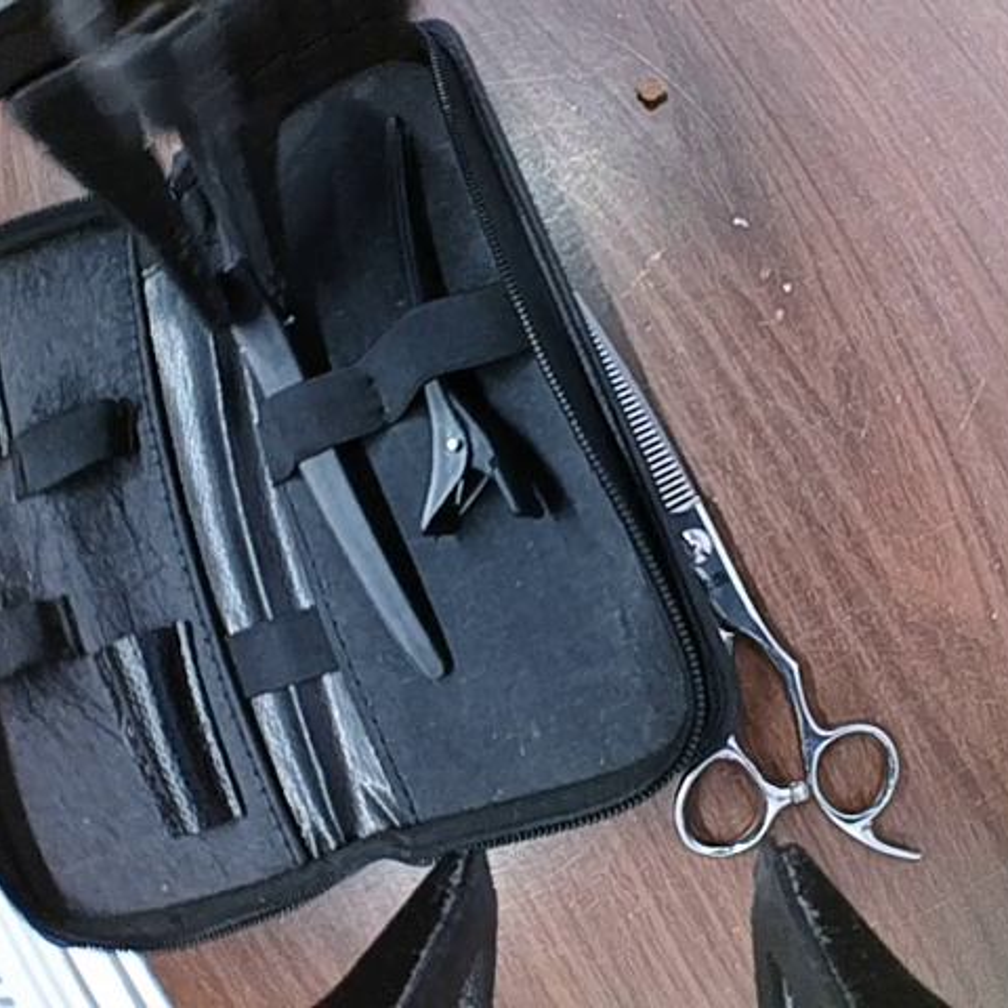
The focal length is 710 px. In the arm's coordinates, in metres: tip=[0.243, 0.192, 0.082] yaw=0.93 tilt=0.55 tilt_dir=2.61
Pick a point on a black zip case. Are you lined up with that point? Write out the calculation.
Black zip case: at (248, 662)
Where the gripper would land: (638, 792)
Error right in the picture ≈ -0.100 m
Error up in the picture ≈ 0.024 m
Picture right, in the arm's axes = (cos(yaw), sin(yaw)) = (cos(0.93), sin(0.93)) = (0.598, 0.802)
Picture up, in the arm's axes = (-sin(yaw), cos(yaw)) = (-0.802, 0.598)
Move = error right × picture right + error up × picture up = -0.100 × (0.598, 0.802) + 0.024 × (-0.802, 0.598) = (-0.079, -0.066) m
Target = tip + move = (0.243, 0.192) + (-0.079, -0.066) = (0.164, 0.126) m
Length of the move = √((-0.079)² + (-0.066)²) = 0.103 m
Lined up (within 0.02 m)? 0.103 ≥ 0.02, so no
